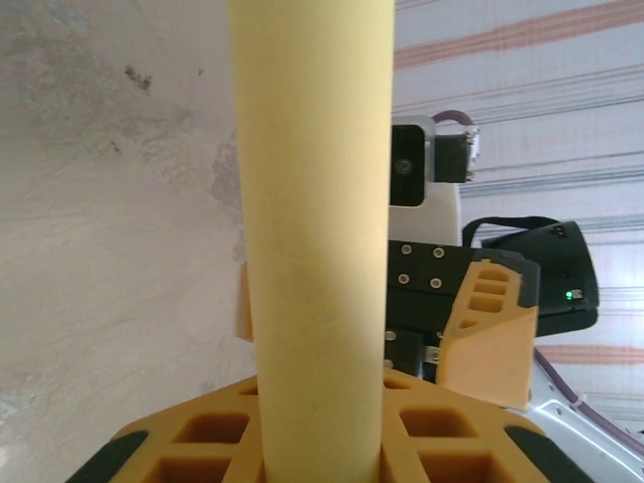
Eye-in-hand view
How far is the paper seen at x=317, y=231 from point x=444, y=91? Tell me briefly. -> I'd say 64.7 centimetres.
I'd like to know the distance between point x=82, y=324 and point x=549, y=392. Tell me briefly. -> About 36.3 centimetres apart.
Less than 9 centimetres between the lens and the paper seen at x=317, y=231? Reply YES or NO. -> YES
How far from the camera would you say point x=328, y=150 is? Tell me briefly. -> Estimated at 4.2 centimetres.
